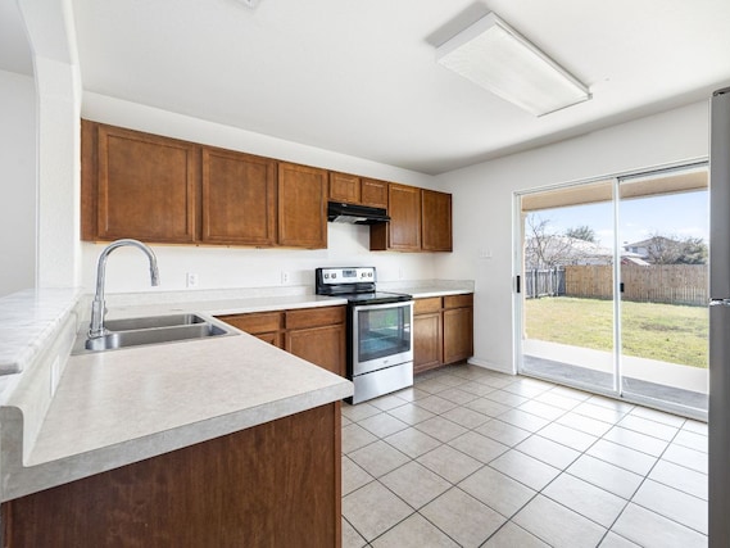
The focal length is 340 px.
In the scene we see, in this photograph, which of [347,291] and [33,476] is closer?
[33,476]

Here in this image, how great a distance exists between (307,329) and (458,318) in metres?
2.06

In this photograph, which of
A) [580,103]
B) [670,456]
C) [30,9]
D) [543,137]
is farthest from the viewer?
[543,137]

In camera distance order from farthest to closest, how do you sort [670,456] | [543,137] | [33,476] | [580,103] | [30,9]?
[543,137] → [580,103] → [670,456] → [30,9] → [33,476]

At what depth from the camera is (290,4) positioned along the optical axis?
165 centimetres

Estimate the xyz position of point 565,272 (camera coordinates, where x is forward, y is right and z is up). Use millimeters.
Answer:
(3588, 2078, 12)

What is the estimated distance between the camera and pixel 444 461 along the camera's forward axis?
216 centimetres

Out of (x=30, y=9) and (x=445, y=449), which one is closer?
(x=30, y=9)

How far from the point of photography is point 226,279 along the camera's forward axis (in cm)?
302

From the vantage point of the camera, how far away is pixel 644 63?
216 cm

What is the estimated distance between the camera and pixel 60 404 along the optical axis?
0.76 meters

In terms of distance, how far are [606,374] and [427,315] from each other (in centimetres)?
185

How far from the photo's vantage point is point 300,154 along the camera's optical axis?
11.5 ft

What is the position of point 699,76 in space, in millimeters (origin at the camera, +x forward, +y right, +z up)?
(2305, 2212, 1307)

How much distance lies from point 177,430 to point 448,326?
363 centimetres

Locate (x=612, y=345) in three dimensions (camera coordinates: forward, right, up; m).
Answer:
(3.26, 2.33, -0.68)

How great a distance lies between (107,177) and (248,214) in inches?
38.0

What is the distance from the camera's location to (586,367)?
3.54m

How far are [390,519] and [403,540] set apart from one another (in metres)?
0.14

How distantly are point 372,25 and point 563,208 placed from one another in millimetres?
2800

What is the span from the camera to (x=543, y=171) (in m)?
3.63

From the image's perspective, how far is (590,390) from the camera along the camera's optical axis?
3328 millimetres

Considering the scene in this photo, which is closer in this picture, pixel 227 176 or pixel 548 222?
pixel 227 176
